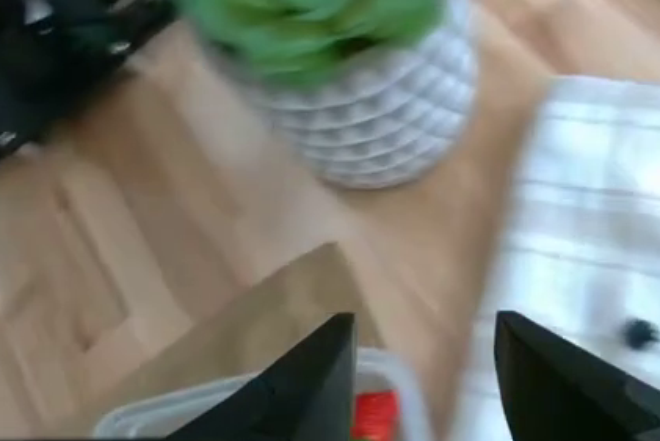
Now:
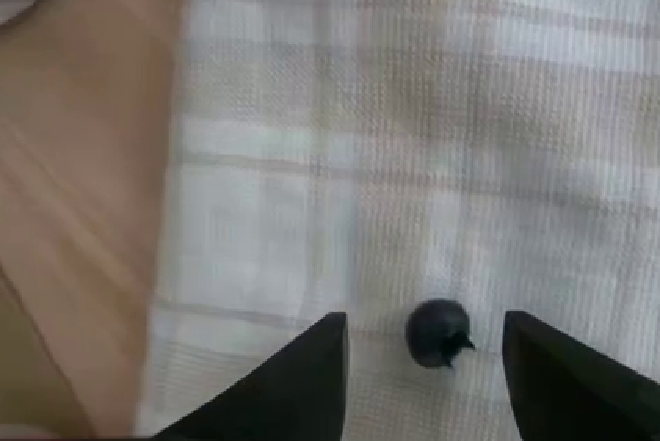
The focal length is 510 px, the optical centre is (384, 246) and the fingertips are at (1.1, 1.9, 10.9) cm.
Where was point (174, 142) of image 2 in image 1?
[503, 241]
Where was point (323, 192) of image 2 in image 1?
[578, 269]
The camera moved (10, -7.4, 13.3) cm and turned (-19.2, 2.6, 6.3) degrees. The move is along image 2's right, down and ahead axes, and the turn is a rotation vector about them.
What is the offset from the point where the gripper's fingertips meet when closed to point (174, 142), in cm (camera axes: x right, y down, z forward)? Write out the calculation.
In image 1: (503, 241)
Lens distortion: small
Corrected for the turn = (503, 241) rotated by (19.2, -2.6, -6.3) degrees = (475, 51)
Parallax in x = 475 - 174 = 301 px
Pixels from centre = 475 - 384 = 91 px
Depth = (focal length * move right - pixels from centre * move ahead) / parallax = (510 * 10 - 91 * 13.3) / 301 = (5100 - 1210.3) / 301 = 3889.7 / 301 = 12.9 cm
Right of the camera = (x - centre x) * depth / focal length = (174 - 384) * 12.9 / 510 = -5.3 cm
Down from the camera = (y - centre y) * depth / focal length = (142 - 246) * 12.9 / 510 = -2.6 cm
From the fingertips = (right, down, depth) - fingertips = (-5.3, -2.6, 12.9) - (1.1, 1.9, 10.9) = (-6.4, -4.5, 2.0) cm
Between the fingers? no
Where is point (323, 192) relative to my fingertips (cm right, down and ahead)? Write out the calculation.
In image 1: (578, 269)
Lens distortion: small
Corrected for the turn = (578, 269) rotated by (19.2, -2.6, -6.3) degrees = (552, 74)
Parallax in x = 552 - 323 = 229 px
Pixels from centre = 552 - 384 = 168 px
Depth = (focal length * move right - pixels from centre * move ahead) / parallax = (510 * 10 - 168 * 13.3) / 229 = (5100 - 2234.4) / 229 = 2865.6 / 229 = 12.5 cm
Right of the camera = (x - centre x) * depth / focal length = (323 - 384) * 12.5 / 510 = -1.5 cm
Down from the camera = (y - centre y) * depth / focal length = (192 - 246) * 12.5 / 510 = -1.3 cm
From the fingertips = (right, down, depth) - fingertips = (-1.5, -1.3, 12.5) - (1.1, 1.9, 10.9) = (-2.6, -3.2, 1.6) cm
Between the fingers? no
